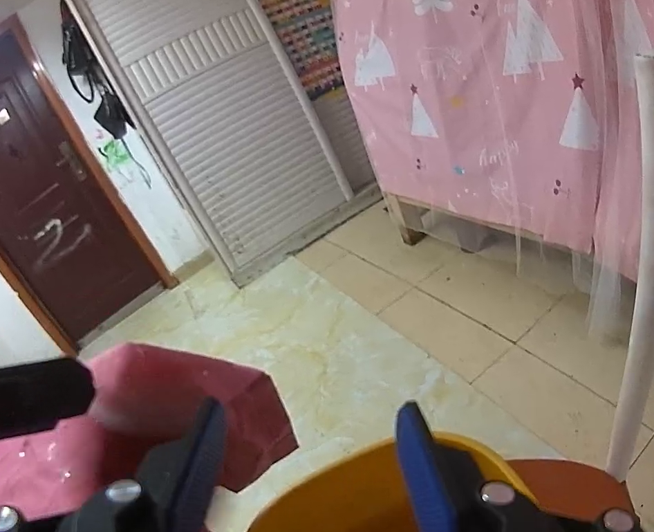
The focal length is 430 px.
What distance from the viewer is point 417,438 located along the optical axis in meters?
0.097

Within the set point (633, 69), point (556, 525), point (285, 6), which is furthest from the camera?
point (285, 6)

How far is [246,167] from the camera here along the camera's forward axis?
196.6 centimetres

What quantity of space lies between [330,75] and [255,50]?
1.383 feet

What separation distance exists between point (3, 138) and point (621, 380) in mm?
3014

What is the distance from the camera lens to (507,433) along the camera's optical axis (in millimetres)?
900

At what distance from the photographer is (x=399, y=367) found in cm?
123.9

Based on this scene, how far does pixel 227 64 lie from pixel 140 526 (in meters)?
2.029

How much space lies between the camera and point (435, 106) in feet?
3.966

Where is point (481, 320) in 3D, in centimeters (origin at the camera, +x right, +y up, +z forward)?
(48.1, -16.1, 125.5)

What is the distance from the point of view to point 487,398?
1.009m

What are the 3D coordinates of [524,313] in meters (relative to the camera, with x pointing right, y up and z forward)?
(0.603, -0.133, 1.196)

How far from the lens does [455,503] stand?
71 millimetres

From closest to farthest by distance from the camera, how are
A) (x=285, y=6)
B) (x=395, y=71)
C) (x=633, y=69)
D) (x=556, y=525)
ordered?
1. (x=556, y=525)
2. (x=633, y=69)
3. (x=395, y=71)
4. (x=285, y=6)

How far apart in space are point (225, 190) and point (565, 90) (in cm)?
153.2

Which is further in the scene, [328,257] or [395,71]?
[328,257]

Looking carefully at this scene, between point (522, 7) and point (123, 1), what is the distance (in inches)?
63.80

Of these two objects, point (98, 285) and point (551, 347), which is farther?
point (98, 285)

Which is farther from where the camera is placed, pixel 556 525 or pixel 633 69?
pixel 633 69

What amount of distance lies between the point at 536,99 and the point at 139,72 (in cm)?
157.7

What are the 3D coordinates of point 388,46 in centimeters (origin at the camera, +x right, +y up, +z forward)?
(20.5, 72.3, 125.3)

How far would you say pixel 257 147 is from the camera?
1.963 m

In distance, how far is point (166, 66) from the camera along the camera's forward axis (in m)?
1.668
